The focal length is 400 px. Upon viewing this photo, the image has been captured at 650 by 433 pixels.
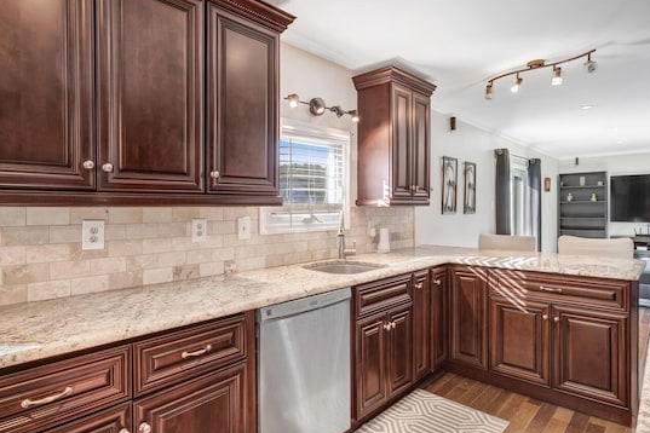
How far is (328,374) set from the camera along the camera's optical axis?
204 centimetres

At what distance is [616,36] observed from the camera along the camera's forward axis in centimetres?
288

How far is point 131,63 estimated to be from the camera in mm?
1586

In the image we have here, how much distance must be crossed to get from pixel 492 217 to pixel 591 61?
2.78 metres

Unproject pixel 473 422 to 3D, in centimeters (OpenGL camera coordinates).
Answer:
(92, -128, -246)

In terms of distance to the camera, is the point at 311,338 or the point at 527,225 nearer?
the point at 311,338

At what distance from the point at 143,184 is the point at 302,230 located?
1.40 meters

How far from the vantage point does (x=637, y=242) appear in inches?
312

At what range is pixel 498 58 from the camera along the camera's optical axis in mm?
3243

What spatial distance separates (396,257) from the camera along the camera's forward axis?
3174mm

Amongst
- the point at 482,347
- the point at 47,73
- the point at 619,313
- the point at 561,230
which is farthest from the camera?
the point at 561,230

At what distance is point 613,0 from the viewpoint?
237 centimetres

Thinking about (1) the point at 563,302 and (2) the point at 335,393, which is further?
(1) the point at 563,302

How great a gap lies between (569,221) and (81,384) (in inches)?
398

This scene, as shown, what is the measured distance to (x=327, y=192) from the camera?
3106 mm

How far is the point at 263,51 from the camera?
6.93 feet

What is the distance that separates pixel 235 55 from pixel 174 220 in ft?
2.98

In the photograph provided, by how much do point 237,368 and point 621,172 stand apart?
9.63m

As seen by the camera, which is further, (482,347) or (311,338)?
(482,347)

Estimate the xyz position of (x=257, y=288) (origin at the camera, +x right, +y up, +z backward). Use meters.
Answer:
(-0.34, -0.36, -1.94)

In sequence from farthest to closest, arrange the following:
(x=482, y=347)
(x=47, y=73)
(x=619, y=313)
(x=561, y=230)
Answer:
(x=561, y=230)
(x=482, y=347)
(x=619, y=313)
(x=47, y=73)

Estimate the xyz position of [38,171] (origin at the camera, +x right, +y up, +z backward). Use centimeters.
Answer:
(-99, 16, -134)

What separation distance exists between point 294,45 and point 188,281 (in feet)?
5.81
